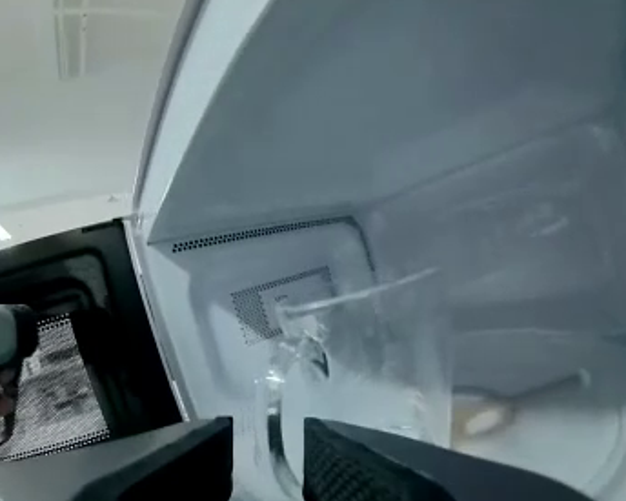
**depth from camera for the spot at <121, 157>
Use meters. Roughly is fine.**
2.14 m

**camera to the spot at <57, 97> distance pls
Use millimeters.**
1763 mm

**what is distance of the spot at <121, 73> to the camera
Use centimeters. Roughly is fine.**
215 cm

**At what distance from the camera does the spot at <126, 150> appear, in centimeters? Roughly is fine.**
218 cm

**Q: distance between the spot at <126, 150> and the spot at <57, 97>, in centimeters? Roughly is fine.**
89 cm

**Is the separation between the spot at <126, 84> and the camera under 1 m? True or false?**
False

